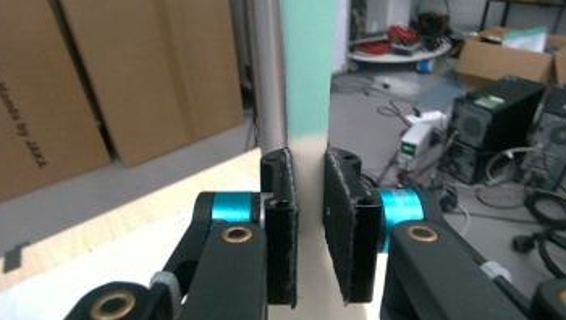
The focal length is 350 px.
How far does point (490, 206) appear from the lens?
145.2 cm

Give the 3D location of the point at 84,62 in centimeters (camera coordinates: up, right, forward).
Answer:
(42.5, -86.1, 149.7)

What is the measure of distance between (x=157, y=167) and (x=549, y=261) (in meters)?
1.63

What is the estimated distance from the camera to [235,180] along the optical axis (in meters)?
0.60

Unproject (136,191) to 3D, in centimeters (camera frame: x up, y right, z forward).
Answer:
(-15.0, -69.4, 163.7)

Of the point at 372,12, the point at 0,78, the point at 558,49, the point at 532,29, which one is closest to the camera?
the point at 0,78

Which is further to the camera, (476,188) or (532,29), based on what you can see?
(532,29)

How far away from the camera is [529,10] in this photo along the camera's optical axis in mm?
2684

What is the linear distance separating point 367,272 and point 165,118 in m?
1.88

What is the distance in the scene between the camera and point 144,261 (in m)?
0.45

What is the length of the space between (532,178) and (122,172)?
1.88m

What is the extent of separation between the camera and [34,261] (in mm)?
473

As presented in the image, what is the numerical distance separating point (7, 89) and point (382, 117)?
6.274 ft

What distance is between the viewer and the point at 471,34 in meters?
2.79

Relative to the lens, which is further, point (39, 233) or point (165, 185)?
point (165, 185)

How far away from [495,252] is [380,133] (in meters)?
0.93

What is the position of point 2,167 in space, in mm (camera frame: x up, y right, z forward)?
(-32, -1251, 1512)

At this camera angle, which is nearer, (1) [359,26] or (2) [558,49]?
(2) [558,49]

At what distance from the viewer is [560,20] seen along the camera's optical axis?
8.369ft

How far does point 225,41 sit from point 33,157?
1.09 meters

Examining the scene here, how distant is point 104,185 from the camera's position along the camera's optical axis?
1.69 m

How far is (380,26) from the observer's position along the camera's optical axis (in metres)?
2.93

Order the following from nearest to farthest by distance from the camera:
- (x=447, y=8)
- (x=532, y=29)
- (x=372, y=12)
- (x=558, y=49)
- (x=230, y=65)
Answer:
(x=230, y=65)
(x=558, y=49)
(x=532, y=29)
(x=372, y=12)
(x=447, y=8)
